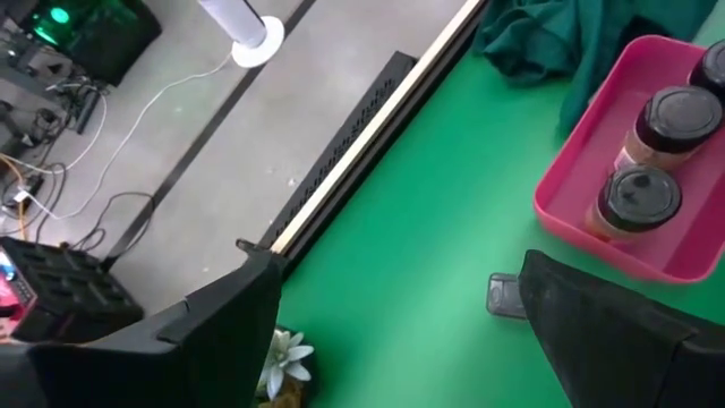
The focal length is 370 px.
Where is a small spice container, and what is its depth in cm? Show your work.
Pixel: (638, 203)
Endpoints: (617, 171), (642, 232)
Size in the image = √((642 - 617)² + (232 - 171)²) = 66 px
Real size ≈ 4.4 cm
Distance = focal length × real size / size in the image = 370 × 4.4 / 66 = 24.7 cm
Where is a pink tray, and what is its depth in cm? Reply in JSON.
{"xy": [673, 256], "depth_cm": 31.1}
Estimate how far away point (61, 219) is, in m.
2.07
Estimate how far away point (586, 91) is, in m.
0.34
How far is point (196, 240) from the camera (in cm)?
166.4
